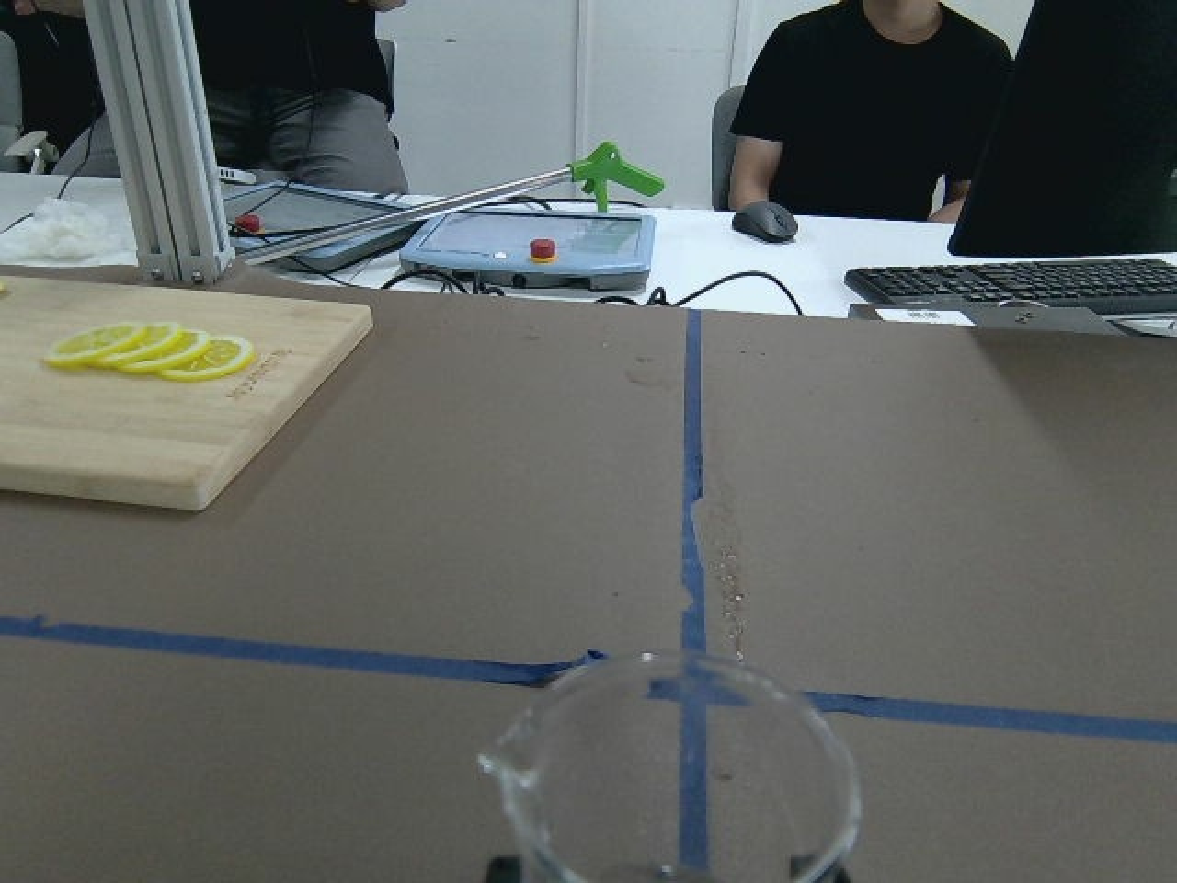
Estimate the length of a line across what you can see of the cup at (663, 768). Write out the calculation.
Physical span ≈ 12.7 cm
Endpoints: (482, 768), (856, 768)
Span in pixels = 856 - 482 = 374 px
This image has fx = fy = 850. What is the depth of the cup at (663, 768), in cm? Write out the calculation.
Depth = focal length · physical span / span in pixels = 850 · 12.7 / 374 = 28.9 cm
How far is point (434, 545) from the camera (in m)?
0.399
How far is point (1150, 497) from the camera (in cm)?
45.4
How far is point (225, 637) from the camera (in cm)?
34.2
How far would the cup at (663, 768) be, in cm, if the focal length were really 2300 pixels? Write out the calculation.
Depth = focal length · physical span / span in pixels = 2300 · 12.7 / 374 = 78.1 cm
